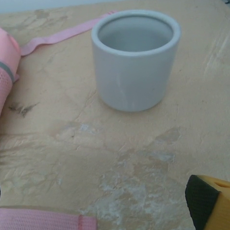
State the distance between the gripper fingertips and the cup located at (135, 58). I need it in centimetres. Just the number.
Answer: 9.8
